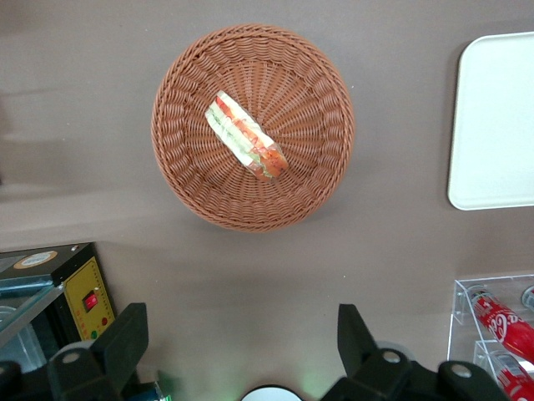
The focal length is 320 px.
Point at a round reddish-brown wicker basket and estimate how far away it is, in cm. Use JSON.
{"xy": [183, 168], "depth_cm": 51.0}
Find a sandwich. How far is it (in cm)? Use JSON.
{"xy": [246, 136], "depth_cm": 41.3}
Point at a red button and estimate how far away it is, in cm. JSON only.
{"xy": [91, 302], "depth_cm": 55.1}
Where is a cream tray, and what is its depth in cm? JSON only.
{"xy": [496, 125], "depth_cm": 50.5}
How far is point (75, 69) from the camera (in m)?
0.493
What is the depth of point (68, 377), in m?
0.095
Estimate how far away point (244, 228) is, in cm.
50.9
